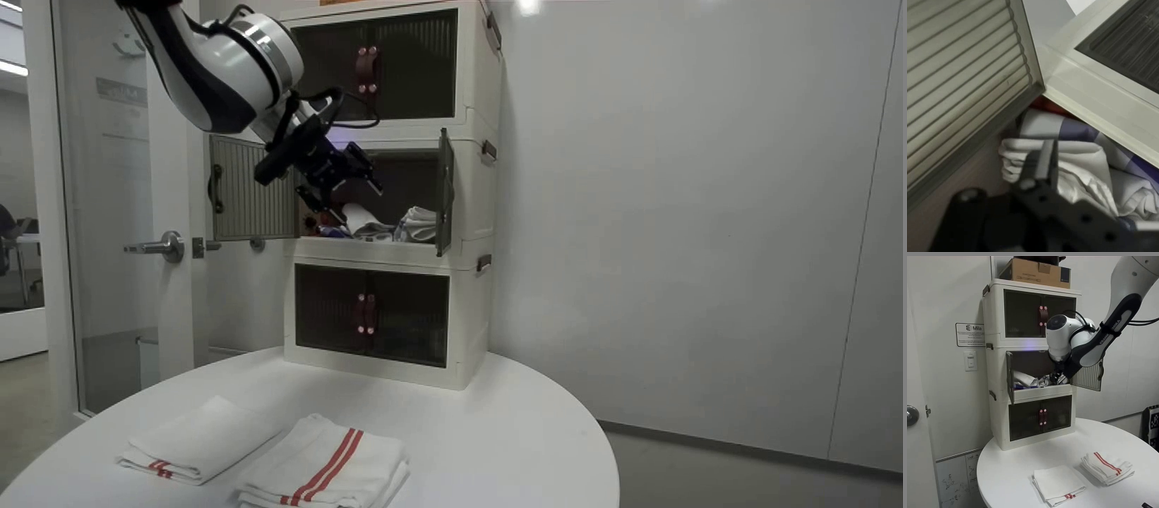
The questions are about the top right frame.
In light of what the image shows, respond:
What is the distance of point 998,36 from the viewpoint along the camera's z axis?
272mm

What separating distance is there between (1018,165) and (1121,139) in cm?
12.8

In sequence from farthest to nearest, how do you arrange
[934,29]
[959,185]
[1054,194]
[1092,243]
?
[959,185] → [934,29] → [1054,194] → [1092,243]

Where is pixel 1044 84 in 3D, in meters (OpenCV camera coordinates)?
(0.012, -0.042, 0.330)

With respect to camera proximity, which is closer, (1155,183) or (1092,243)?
(1092,243)

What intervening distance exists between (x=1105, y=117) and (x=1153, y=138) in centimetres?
4.8

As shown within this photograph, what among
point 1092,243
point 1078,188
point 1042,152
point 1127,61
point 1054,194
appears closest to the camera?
point 1092,243

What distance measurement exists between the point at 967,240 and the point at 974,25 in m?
0.19

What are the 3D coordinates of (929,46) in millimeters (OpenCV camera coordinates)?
(-69, -54, 234)

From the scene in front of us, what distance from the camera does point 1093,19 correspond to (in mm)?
386

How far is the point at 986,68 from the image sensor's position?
0.28 meters

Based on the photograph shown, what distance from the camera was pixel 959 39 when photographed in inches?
9.77

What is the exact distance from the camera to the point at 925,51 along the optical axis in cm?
23.3

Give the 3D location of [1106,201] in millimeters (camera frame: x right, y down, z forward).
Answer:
(66, 69, 289)

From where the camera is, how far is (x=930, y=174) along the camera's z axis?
0.28 meters

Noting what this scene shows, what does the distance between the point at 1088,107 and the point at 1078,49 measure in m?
0.08

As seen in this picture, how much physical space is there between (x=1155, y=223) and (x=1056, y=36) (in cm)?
23.4

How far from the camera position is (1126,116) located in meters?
0.30

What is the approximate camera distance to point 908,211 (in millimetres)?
273

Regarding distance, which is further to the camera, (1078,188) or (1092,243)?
(1078,188)

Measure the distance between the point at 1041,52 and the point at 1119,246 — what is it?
0.991 ft

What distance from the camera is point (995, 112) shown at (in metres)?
0.31

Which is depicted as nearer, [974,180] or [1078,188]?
[1078,188]
